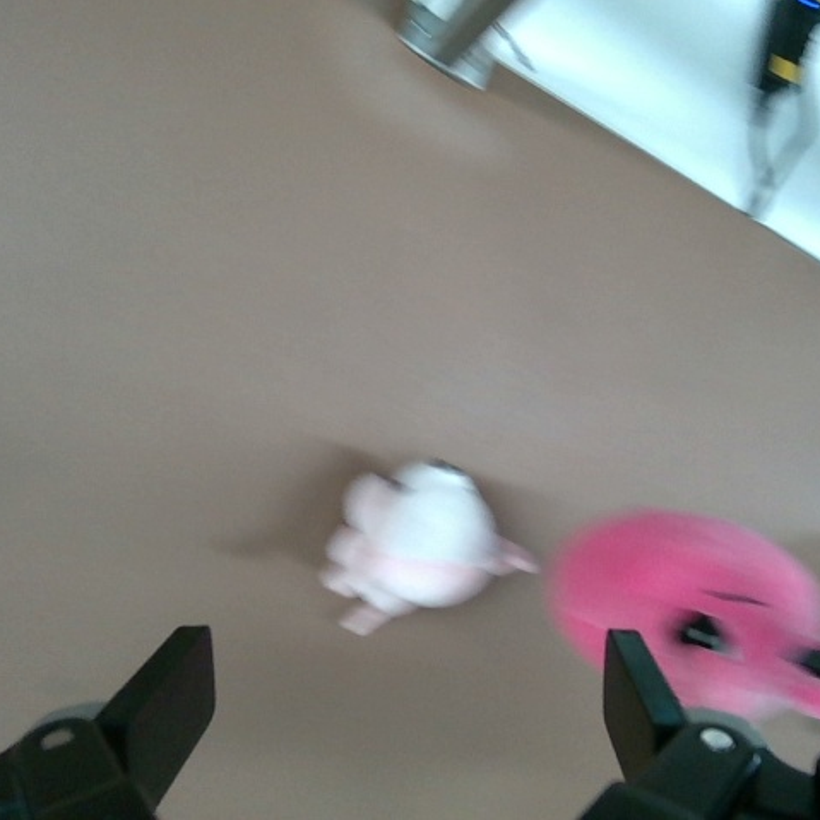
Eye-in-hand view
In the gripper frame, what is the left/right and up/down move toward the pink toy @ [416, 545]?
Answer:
Move the gripper 2.0 centimeters to the left and 8.7 centimeters down.
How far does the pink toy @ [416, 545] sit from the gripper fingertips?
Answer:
The gap is 42.1 centimeters.
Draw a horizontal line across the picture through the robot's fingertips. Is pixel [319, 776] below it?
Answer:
Yes.
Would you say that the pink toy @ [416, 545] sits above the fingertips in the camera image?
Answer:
Yes.
